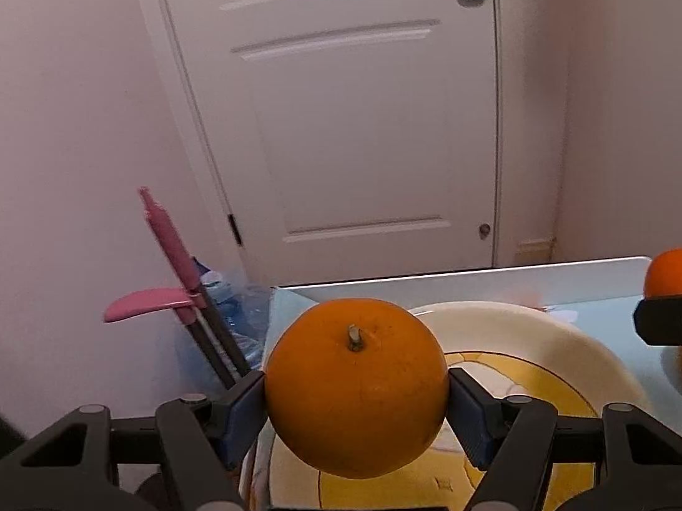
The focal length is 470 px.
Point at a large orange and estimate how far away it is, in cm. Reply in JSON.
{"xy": [358, 372], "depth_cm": 12.6}
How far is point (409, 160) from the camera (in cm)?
119.7
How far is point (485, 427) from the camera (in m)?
0.104
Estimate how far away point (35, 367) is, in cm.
57.6
